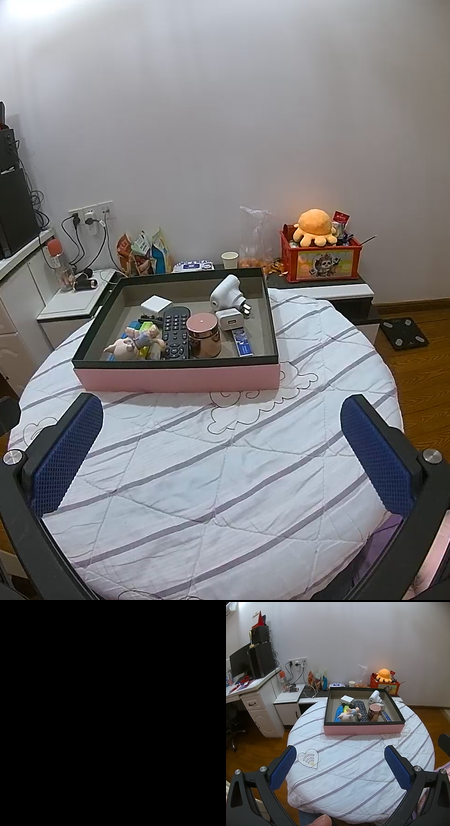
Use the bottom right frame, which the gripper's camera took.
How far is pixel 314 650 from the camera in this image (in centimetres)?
104.2

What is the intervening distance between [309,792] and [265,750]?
1.204m

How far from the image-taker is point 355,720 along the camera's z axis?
15.93 inches

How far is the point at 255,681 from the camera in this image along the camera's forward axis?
80.8 cm

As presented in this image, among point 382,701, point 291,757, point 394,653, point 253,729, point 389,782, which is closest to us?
point 291,757

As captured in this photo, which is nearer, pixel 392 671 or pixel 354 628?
pixel 354 628

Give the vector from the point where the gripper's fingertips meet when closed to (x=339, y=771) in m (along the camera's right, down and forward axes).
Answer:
(0.002, 0.119, 0.126)

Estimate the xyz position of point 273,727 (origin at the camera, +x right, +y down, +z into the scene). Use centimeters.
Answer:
(-75.7, 16.0, 107.5)

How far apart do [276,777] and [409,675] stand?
168.9cm

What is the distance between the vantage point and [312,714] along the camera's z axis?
0.439m

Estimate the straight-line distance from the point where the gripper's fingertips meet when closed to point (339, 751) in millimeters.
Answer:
194

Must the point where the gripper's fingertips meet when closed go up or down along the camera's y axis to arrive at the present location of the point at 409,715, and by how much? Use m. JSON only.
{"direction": "up", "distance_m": 0.030}

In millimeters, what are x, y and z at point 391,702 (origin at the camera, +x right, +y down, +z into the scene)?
(237, -51, 427)

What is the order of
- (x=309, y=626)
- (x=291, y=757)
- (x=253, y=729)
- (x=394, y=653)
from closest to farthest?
(x=291, y=757) < (x=309, y=626) < (x=394, y=653) < (x=253, y=729)

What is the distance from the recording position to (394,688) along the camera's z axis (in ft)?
3.623

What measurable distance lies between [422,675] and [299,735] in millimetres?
1802

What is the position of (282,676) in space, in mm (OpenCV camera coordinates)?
(-631, -423, 1041)

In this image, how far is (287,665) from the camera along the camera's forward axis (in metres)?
1.115

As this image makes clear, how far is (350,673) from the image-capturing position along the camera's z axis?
4.062ft

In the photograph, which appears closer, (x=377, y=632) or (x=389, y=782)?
(x=389, y=782)

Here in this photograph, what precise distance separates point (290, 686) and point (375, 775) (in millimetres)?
1262

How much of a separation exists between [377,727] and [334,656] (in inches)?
41.56

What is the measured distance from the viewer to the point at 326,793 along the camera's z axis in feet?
0.683

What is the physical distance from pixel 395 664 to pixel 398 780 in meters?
1.450

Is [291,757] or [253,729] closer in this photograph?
[291,757]

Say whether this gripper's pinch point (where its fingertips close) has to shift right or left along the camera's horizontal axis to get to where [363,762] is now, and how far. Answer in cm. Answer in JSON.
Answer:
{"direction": "right", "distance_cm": 7.3}

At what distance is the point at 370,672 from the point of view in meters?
1.220
